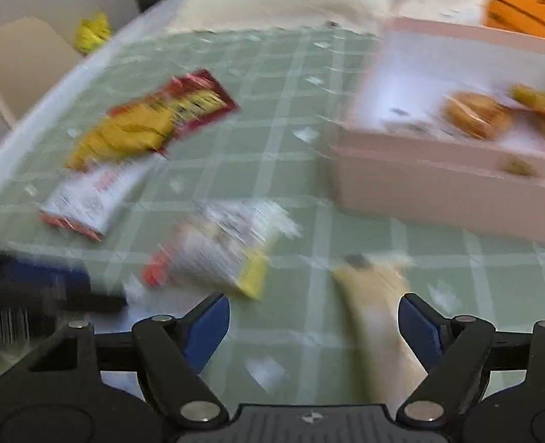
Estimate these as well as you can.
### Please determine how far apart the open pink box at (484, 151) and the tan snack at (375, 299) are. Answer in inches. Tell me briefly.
Estimated: 3.9 inches.

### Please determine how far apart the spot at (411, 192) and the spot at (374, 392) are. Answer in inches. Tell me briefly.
Estimated: 4.6 inches.

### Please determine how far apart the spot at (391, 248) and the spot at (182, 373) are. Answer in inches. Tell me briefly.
Estimated: 7.0 inches.

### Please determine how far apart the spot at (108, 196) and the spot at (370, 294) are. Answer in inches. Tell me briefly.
Estimated: 8.4 inches.

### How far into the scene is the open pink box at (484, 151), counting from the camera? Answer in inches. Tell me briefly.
Estimated at 6.9 inches.

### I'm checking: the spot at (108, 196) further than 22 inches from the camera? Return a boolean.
false

